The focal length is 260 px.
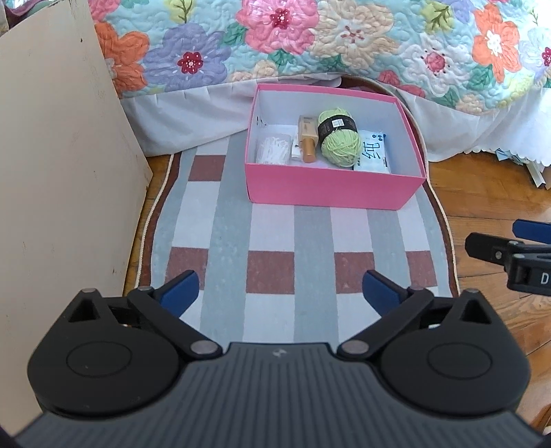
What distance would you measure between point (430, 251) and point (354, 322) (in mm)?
204

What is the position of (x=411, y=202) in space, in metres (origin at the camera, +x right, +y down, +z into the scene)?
(0.267, -0.020, 0.469)

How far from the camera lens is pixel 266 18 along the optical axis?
0.385 m

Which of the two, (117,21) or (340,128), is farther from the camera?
(340,128)

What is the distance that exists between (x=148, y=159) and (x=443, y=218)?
0.642 metres

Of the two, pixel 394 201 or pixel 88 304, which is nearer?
pixel 88 304

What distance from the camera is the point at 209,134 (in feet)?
1.678

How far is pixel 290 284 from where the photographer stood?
0.378m

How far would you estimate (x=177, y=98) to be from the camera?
17.26 inches

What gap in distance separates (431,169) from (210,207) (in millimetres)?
502

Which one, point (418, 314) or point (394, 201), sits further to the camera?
point (394, 201)

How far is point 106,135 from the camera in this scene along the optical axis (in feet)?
1.001

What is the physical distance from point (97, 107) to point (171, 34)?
0.182 m

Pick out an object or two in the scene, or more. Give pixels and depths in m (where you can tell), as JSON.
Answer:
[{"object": "checked rug", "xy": [272, 238], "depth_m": 0.418}, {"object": "pink box", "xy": [331, 188], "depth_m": 0.400}, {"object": "white tissue pack", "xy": [374, 153], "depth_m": 0.487}, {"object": "gold bottle", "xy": [308, 141], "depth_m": 0.458}, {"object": "beige board", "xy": [59, 155]}]

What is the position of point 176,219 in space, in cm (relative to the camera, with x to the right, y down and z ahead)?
(-18.0, 1.3, 43.0)

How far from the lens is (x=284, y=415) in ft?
0.128

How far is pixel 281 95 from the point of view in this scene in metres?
0.473

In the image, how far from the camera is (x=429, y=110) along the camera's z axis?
0.445 metres
